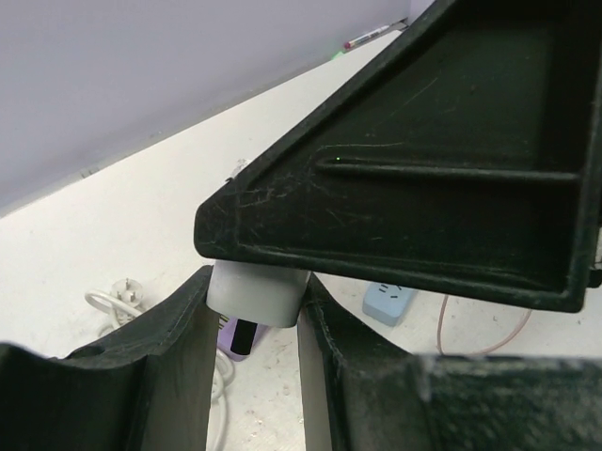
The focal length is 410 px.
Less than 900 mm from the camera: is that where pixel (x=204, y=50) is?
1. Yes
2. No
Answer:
1.
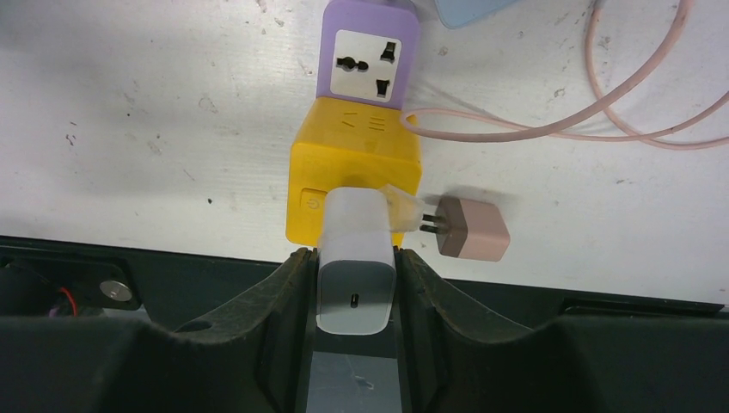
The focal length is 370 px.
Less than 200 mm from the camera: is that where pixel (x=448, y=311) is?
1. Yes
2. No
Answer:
1.
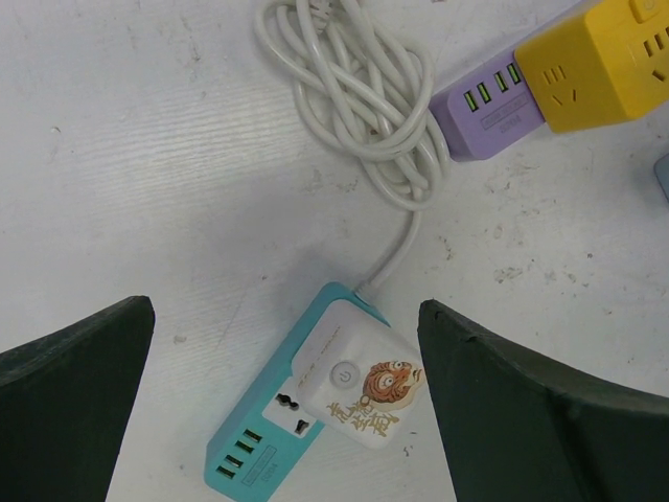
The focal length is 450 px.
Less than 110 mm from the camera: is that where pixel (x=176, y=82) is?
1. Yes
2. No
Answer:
2.
